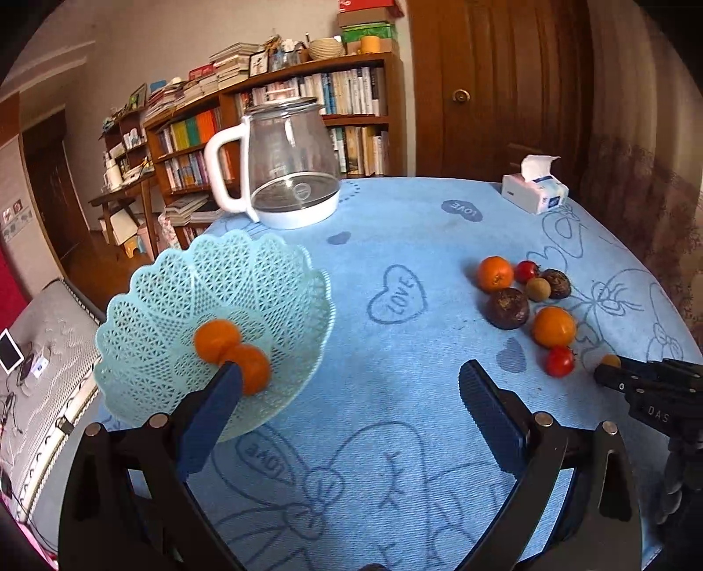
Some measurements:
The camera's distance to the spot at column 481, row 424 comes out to 3.4 inches.
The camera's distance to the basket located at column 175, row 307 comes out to 9.4 inches.
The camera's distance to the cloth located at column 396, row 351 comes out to 8.6 inches.
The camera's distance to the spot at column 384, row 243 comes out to 13.1 inches.
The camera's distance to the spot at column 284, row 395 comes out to 6.0 inches.
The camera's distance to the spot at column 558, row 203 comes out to 15.6 inches.
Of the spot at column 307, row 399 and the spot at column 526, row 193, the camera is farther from the spot at column 526, row 193.
